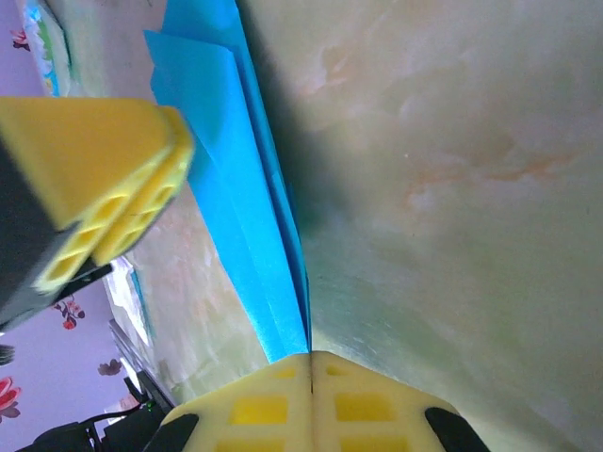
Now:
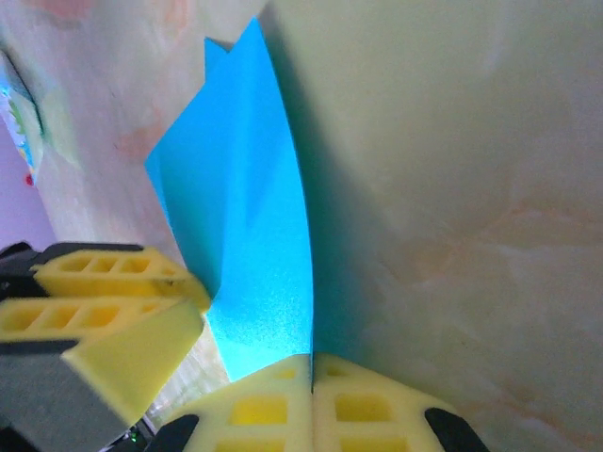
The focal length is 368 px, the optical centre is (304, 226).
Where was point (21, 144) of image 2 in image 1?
[48, 73]
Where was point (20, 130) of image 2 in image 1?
[47, 56]
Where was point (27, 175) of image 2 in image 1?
hidden
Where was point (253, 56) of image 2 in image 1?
out of view
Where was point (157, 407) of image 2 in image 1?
[176, 363]
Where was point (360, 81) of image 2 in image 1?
out of view
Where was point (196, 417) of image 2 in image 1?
on the gripper
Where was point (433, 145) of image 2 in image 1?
out of view
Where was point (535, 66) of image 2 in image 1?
out of view
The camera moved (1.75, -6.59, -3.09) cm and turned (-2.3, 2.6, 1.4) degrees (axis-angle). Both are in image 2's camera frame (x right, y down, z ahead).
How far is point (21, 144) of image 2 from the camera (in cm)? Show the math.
In image 1: (48, 73)
Lens distortion: small
Without the rotation = (48, 73) rotated by (2.3, -2.6, -1.4) degrees = (13, 57)
Disparity in y = 57 − 144 = -87 px
Pixels from centre = 57 − 226 = -169 px
Depth = (focal length × move down − pixels from centre × move ahead) / disparity = (368 × (-6.59) − (-169) × (-3.09)) / (-87) = (-2425.12 − 522.21) / (-87) = -2947.33 / (-87) = 33.9 cm
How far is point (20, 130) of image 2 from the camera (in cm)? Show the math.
In image 1: (47, 56)
Lens distortion: small
Without the rotation = (47, 56) rotated by (2.3, -2.6, -1.4) degrees = (11, 38)
Disparity in y = 38 − 130 = -92 px
Pixels from centre = 38 − 226 = -188 px
Depth = (focal length × move down − pixels from centre × move ahead) / disparity = (368 × (-6.59) − (-188) × (-3.09)) / (-92) = (-2425.12 − 580.92) / (-92) = -3006.04 / (-92) = 32.7 cm
